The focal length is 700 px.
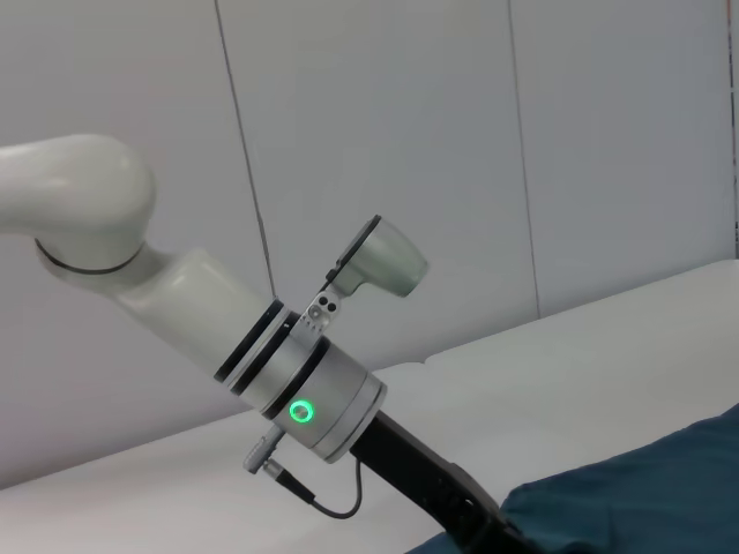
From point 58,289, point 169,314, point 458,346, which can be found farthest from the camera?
point 458,346

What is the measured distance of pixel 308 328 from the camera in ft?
1.419

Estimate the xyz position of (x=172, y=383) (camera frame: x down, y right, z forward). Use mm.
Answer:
(121, -234, 807)

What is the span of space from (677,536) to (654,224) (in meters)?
0.641

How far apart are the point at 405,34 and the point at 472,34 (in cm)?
8.9

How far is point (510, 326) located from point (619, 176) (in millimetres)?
261

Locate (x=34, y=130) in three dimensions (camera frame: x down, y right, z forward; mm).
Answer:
(-144, -334, 689)

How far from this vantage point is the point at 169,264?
422 mm

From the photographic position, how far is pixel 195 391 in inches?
32.29

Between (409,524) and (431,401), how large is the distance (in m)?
0.241

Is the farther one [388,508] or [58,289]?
[58,289]

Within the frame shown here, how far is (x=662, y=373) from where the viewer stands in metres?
0.772

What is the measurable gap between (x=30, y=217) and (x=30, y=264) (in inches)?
15.30

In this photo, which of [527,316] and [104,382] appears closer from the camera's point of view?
[104,382]

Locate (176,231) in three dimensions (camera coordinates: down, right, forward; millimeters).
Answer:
(-51, -219, 766)

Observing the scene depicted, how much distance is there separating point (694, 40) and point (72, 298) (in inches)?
34.46

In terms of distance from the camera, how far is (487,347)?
93.1cm

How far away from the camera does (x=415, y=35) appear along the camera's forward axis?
0.819m

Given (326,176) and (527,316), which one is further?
(527,316)

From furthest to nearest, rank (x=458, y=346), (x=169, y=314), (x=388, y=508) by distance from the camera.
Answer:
1. (x=458, y=346)
2. (x=388, y=508)
3. (x=169, y=314)

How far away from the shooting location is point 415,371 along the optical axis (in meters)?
0.893

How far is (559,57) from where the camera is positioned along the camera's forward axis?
90.2cm

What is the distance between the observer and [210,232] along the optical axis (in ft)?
2.562
